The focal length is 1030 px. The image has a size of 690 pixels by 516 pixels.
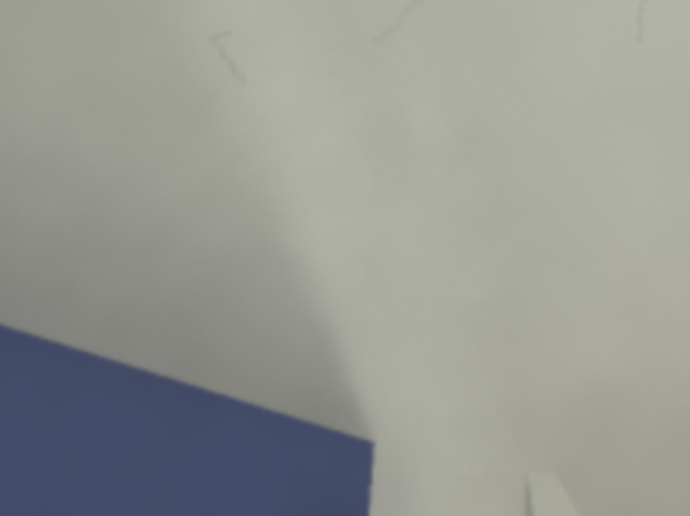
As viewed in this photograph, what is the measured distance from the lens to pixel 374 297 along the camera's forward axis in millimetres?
167

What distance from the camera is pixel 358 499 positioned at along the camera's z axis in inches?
6.29

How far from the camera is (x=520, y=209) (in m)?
0.160

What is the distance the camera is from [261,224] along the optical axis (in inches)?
6.47

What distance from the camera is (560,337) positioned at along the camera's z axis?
0.168m

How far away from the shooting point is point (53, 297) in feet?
0.562
